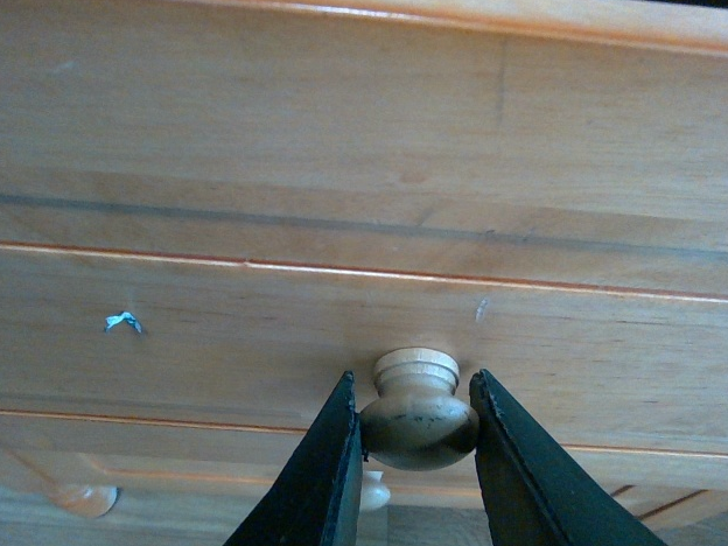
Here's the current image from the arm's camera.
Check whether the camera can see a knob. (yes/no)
Yes
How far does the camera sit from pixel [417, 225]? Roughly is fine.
Somewhere near 7 centimeters.
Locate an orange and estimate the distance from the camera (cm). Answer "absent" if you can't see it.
absent
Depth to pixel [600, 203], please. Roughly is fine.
Roughly 7 centimeters.
